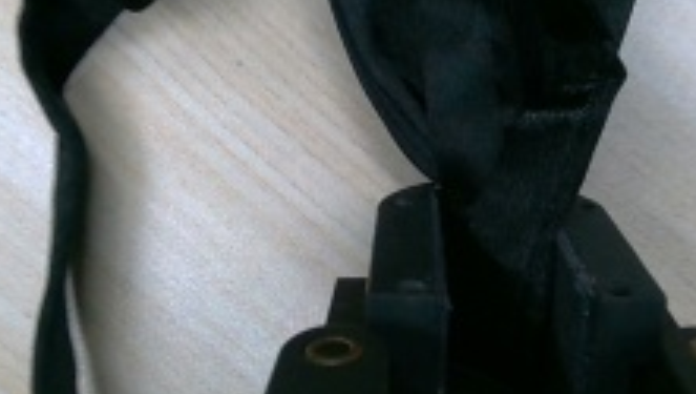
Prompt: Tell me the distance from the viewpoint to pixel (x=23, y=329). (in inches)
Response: Approx. 4.9 inches

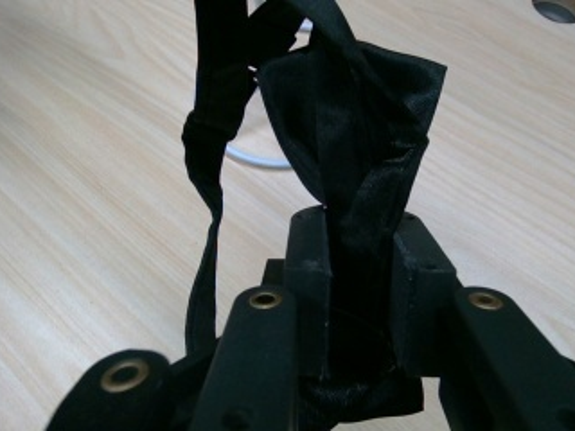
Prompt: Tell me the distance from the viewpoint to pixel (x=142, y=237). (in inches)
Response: Approx. 10.1 inches

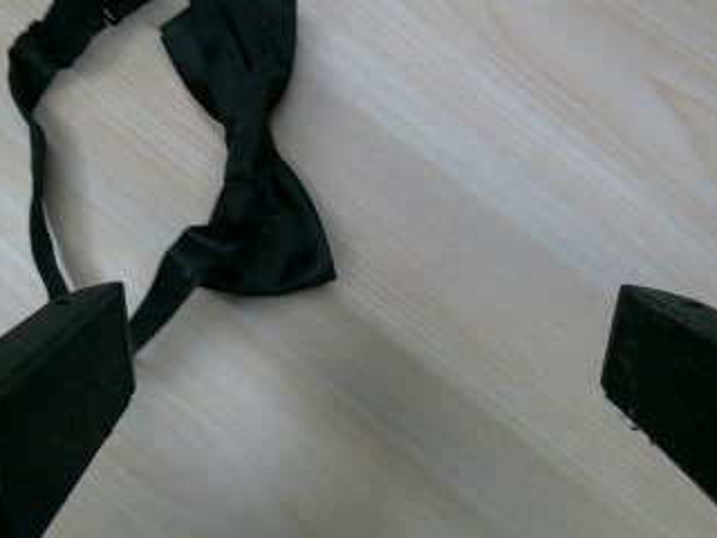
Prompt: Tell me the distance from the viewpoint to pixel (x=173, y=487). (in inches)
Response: Approx. 6.1 inches

